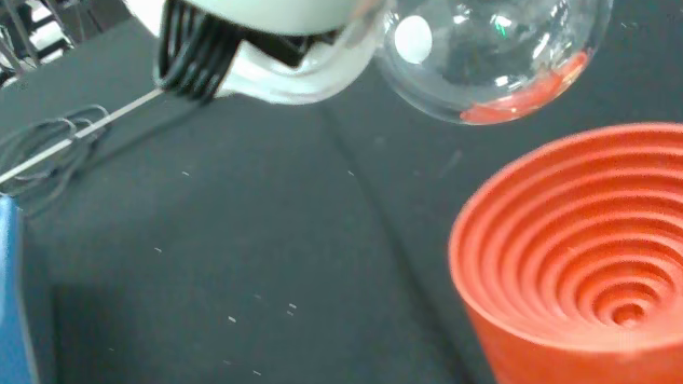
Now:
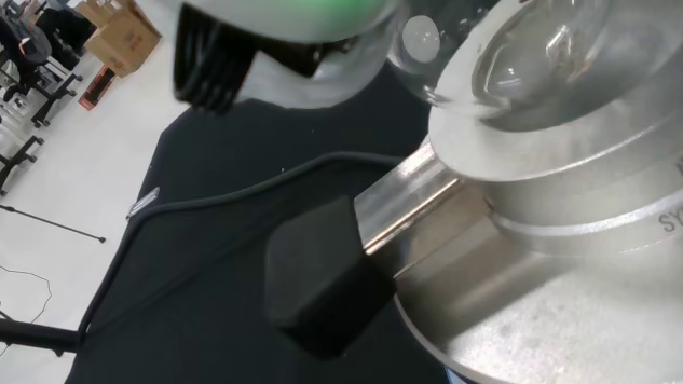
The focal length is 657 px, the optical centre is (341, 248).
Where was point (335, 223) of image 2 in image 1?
out of view
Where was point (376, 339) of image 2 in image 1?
out of view
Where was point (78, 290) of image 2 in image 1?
out of view
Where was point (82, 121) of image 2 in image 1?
out of view
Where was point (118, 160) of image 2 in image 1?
out of view
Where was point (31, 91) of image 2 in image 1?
out of view
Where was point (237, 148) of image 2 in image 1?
out of view
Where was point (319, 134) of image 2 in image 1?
out of view
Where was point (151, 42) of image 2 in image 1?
out of view
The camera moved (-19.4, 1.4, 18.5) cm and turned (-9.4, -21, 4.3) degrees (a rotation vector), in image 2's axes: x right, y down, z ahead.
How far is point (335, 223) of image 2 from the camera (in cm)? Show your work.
Same point in image 1: out of view, so can't triangulate
Depth by eye ≈ 17.5 cm
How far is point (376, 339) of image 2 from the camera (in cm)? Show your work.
Same point in image 1: out of view, so can't triangulate
Depth by eye ≈ 33.2 cm
